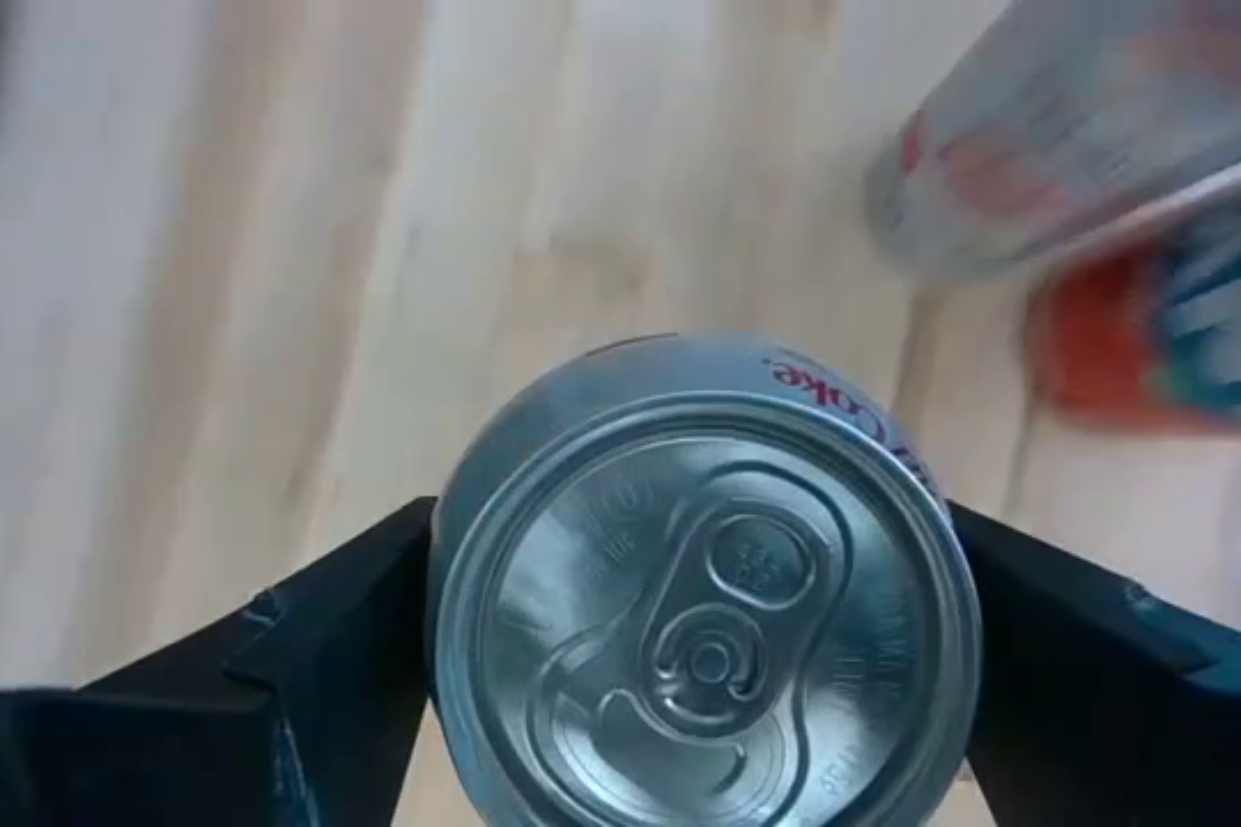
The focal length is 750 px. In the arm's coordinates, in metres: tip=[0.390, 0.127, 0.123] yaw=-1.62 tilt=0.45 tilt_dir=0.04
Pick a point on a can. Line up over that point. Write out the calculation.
Can: pixel (706, 609)
Going straight down, the gripper lands at: (687, 538)
Offset right in the image ~ 0.001 m
Offset up in the image ~ -0.006 m
Image right, in the arm's axes = (cos(yaw), sin(yaw)) = (cos(-1.62), sin(-1.62)) = (-0.049, -0.999)
Image up, in the arm's axes = (-sin(yaw), cos(yaw)) = (0.999, -0.049)
Move = offset right * image right + offset up * image up = 0.001 * (-0.049, -0.999) + (-0.006) * (0.999, -0.049) = (-0.006, -0.001) m
Target = tip + move = (0.390, 0.127) + (-0.006, -0.001) = (0.384, 0.126) m
Distance to move = sqrt((-0.006)**2 + (-0.001)**2) = 0.006 m
Lined up before moving (within 0.02 m)? 0.006 < 0.02, so yes
